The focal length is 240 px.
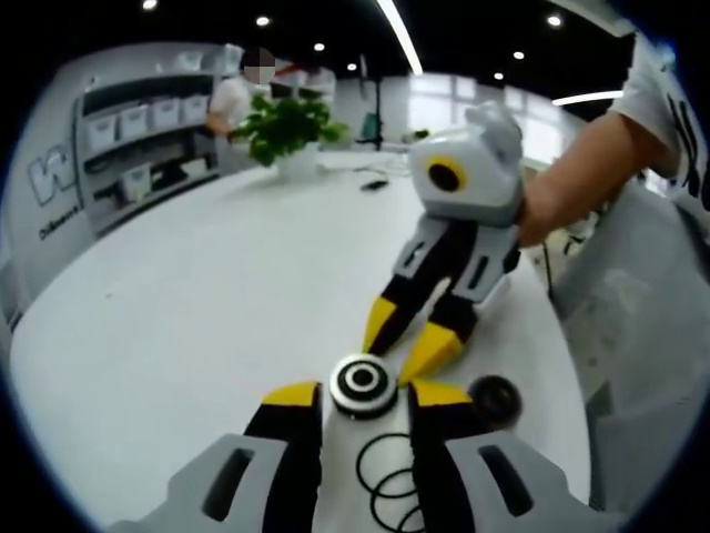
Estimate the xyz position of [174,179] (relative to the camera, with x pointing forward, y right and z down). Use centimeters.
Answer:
(156.3, -174.9, -87.4)

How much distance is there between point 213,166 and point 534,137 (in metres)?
5.34

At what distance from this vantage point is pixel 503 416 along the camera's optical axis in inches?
4.02

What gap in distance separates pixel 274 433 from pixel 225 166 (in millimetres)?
2383

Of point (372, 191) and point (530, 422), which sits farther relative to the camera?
point (372, 191)

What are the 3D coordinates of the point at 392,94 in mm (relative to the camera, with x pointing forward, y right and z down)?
(3774, 625, -3611)

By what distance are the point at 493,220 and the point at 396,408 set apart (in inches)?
5.62

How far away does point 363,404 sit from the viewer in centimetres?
12.0

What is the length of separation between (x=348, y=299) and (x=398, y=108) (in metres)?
4.98

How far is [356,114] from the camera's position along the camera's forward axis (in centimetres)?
389.7

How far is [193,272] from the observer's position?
265 millimetres

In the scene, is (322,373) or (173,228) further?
(173,228)

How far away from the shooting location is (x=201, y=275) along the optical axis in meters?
0.26

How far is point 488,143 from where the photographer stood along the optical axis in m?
0.12

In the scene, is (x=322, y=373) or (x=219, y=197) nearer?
(x=322, y=373)

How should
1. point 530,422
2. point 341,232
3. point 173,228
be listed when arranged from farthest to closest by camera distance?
1. point 173,228
2. point 341,232
3. point 530,422

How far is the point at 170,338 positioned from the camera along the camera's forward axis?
6.62 inches

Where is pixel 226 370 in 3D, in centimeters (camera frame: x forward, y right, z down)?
(15.0, -10.5, 7.6)

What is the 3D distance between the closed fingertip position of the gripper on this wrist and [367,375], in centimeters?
2.2

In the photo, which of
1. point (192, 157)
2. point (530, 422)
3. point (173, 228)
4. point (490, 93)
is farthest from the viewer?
point (490, 93)

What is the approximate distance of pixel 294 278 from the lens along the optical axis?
256 millimetres

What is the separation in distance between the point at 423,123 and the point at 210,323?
4912 millimetres

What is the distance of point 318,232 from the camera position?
35.7 centimetres

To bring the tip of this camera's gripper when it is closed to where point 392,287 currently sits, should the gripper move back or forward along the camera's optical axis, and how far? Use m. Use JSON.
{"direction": "forward", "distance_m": 0.064}

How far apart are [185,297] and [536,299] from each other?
41.1 cm

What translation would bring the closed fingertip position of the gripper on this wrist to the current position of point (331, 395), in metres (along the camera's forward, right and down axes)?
(0.013, -0.022, 0.016)

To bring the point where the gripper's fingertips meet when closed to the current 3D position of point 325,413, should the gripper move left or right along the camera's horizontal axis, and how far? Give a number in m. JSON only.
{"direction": "left", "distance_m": 0.026}
